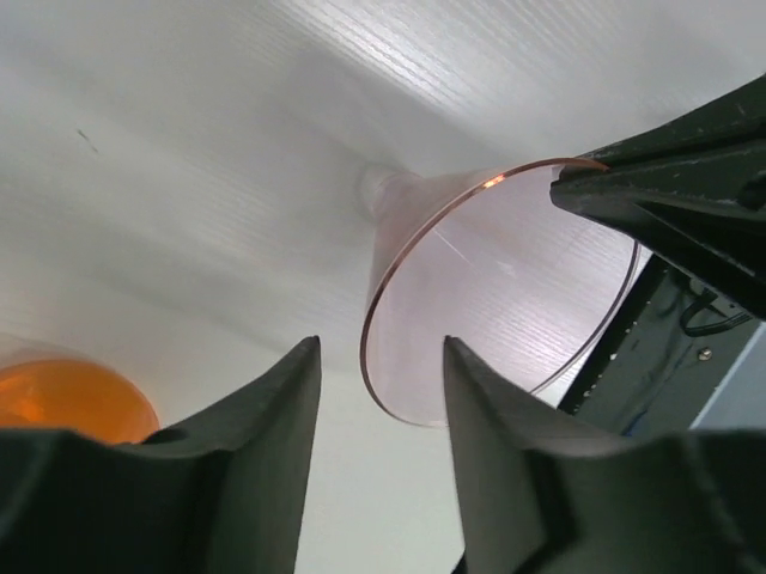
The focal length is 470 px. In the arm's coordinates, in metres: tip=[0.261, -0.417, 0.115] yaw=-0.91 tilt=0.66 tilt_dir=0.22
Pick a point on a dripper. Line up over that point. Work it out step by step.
Dripper: pixel (503, 275)
Where the gripper would land: (322, 272)
Offset right in the picture ≈ 0.108 m
Offset up in the picture ≈ -0.011 m
Picture right, in the arm's axes = (cos(yaw), sin(yaw)) = (cos(-0.91), sin(-0.91)) = (0.614, -0.790)
Picture up, in the arm's axes = (-sin(yaw), cos(yaw)) = (0.790, 0.614)
Move = offset right · picture right + offset up · picture up = 0.108 · (0.614, -0.790) + (-0.011) · (0.790, 0.614) = (0.058, -0.092) m
Goal = tip + move = (0.261, -0.417) + (0.058, -0.092) = (0.319, -0.509) m
Length of the move = √(0.058² + (-0.092)²) = 0.109 m
Lined up before the move (within 0.02 m)? 0.109 ≥ 0.02, so no
